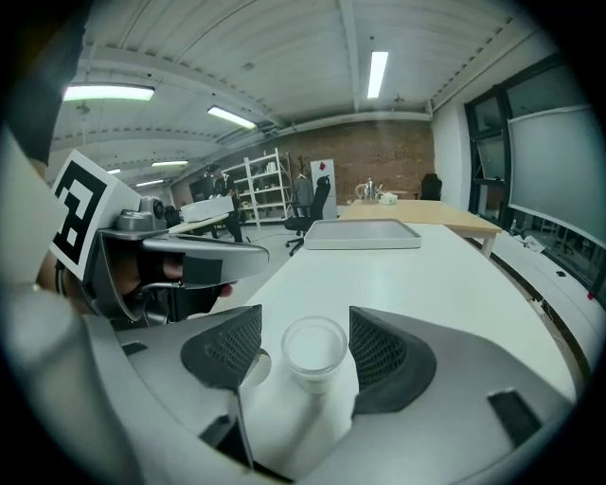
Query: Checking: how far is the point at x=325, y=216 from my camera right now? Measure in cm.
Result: 354.0
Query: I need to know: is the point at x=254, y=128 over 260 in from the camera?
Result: no
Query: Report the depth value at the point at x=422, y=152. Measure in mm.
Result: 2606
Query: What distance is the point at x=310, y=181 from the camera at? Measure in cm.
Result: 337.5
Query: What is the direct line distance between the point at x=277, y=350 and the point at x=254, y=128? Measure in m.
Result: 4.495
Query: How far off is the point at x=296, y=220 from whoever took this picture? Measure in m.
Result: 2.181
